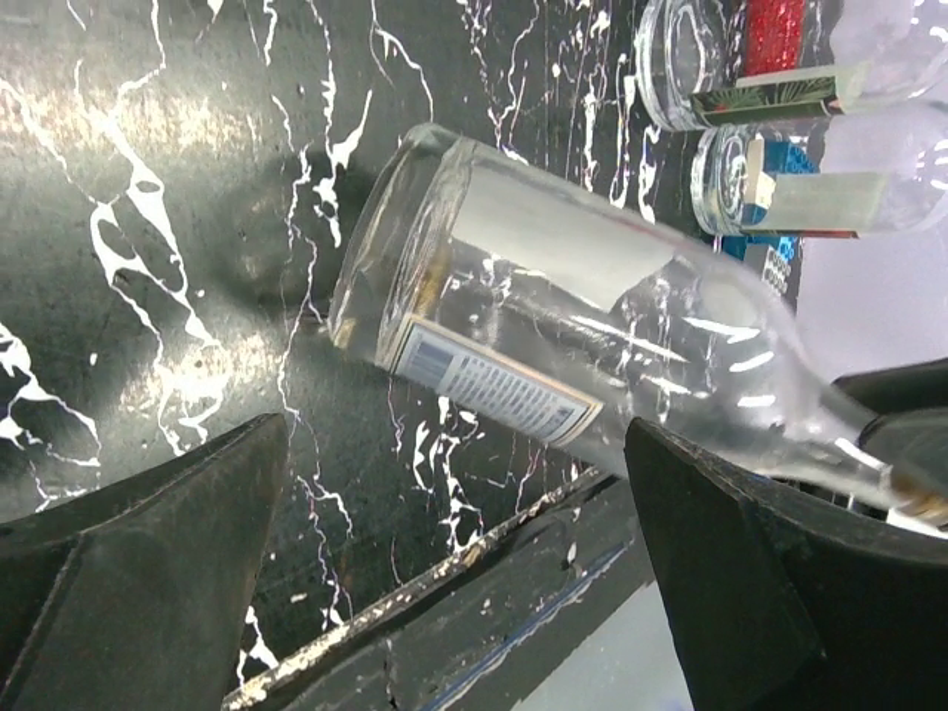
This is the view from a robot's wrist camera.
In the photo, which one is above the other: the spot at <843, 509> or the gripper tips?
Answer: The gripper tips
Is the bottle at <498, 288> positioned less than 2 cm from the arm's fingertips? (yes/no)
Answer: No
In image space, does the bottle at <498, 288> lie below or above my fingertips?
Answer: Above
